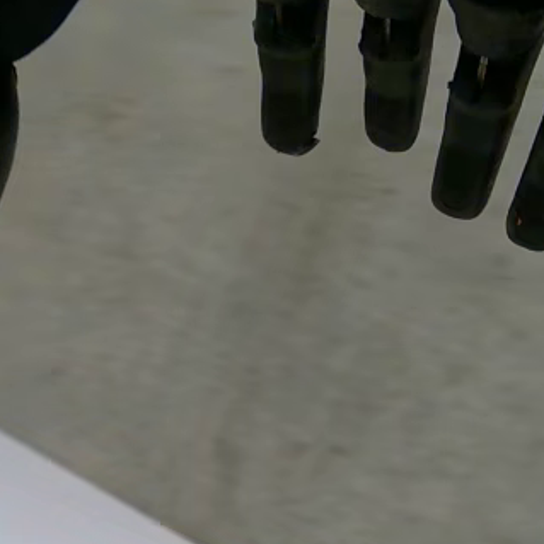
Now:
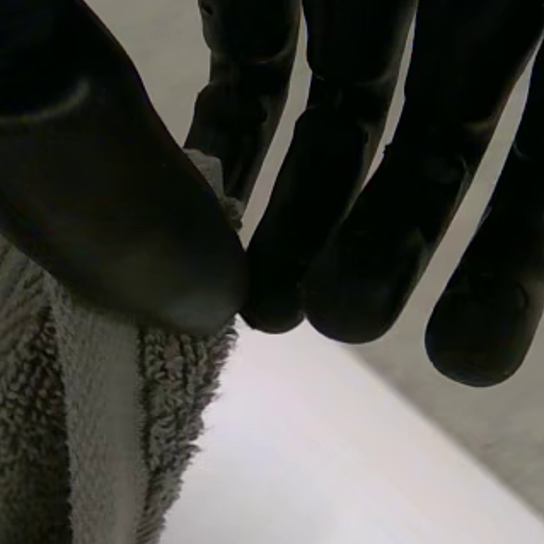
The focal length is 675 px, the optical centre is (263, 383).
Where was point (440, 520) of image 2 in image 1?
out of view
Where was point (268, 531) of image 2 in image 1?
out of view
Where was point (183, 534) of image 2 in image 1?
out of view
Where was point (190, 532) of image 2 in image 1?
out of view
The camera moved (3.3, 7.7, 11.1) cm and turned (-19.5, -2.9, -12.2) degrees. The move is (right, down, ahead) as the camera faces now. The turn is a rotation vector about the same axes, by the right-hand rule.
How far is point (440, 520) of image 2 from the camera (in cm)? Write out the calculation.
In image 1: out of view, so can't triangulate
Depth ≈ 51.8 cm
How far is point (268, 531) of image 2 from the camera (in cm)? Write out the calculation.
In image 1: out of view, so can't triangulate
Depth ≈ 42.2 cm
